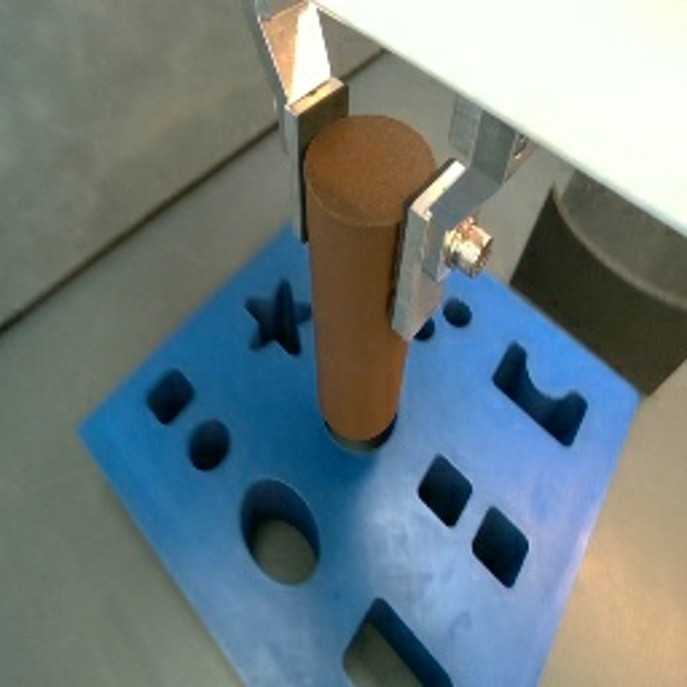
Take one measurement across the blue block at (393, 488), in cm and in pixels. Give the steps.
Physical size ≈ 25.1 cm
Edges: (117, 389), (581, 557)
Apparent size = sqrt((581 - 117)^2 + (557 - 389)^2) = 493 px
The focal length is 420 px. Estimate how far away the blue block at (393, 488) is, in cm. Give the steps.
Depth = focal length * physical size / apparent size = 420 * 25.1 / 493 = 21.4 cm
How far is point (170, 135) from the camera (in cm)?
36.4
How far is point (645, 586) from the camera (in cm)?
24.7
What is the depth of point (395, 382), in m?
0.18
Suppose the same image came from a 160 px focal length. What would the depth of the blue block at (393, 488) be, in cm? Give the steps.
Depth = focal length * physical size / apparent size = 160 * 25.1 / 493 = 8.1 cm
